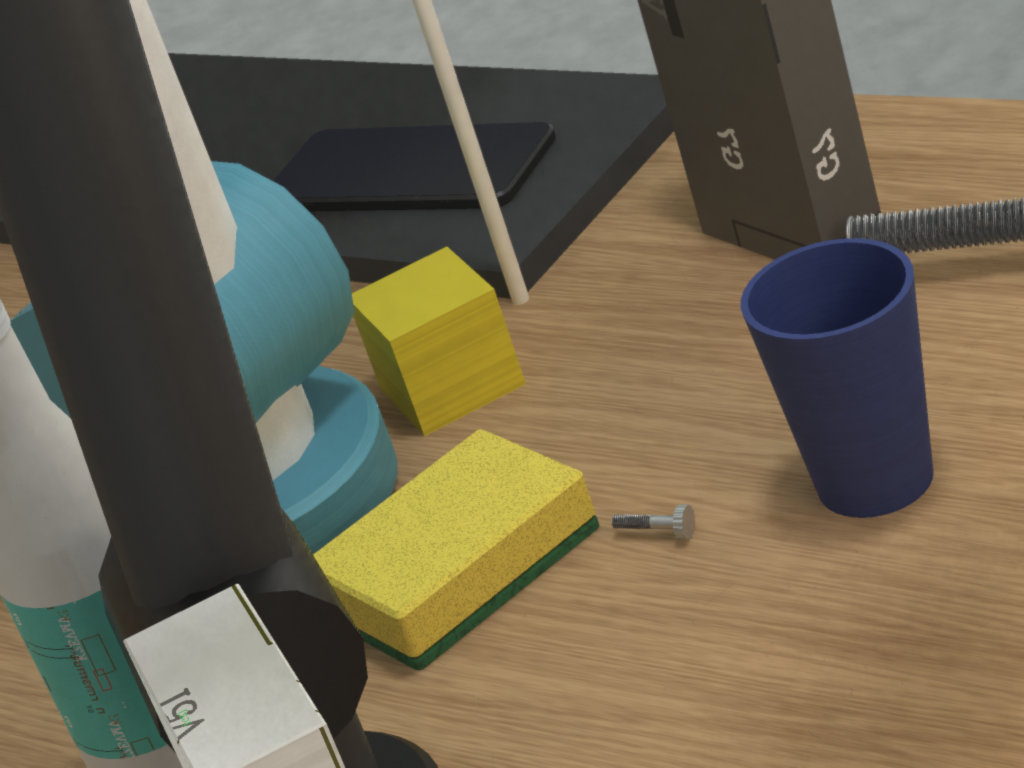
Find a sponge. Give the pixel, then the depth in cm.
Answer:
(456, 545), 103.4 cm

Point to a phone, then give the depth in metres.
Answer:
(410, 166), 1.328 metres

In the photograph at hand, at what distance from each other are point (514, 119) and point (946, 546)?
44.6 cm

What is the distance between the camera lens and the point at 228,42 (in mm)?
3792

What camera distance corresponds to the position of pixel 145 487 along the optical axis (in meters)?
0.806

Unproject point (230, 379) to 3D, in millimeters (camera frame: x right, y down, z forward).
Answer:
(-88, -1, 809)

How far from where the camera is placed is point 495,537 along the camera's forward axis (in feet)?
3.385

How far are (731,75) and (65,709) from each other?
1.352ft

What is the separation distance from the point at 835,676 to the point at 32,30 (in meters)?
0.400

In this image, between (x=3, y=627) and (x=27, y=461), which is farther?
(x=3, y=627)

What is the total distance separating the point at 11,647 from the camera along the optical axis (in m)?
1.116

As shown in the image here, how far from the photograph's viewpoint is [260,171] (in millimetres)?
1390

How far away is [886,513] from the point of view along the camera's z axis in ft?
3.354

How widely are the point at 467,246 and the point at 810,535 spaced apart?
302 millimetres

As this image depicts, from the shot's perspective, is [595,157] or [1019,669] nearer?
[1019,669]

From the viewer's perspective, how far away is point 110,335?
777 mm

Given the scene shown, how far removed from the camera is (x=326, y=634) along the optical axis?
83.6 centimetres

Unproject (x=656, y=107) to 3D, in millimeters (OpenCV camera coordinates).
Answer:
(74, -142, 1323)

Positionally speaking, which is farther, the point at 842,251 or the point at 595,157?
the point at 595,157
